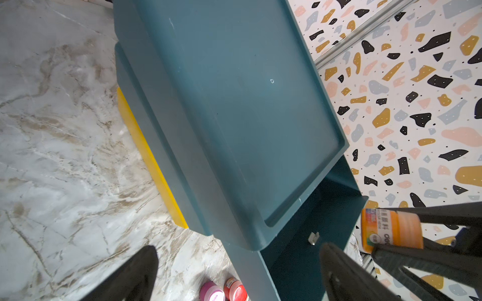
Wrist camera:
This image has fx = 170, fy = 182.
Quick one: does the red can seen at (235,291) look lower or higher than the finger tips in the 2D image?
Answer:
lower
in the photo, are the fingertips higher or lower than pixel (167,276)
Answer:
higher
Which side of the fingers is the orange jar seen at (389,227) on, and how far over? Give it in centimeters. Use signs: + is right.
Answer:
11.0
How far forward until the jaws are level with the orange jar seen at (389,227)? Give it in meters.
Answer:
0.025
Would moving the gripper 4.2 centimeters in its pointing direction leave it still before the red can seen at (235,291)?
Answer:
yes
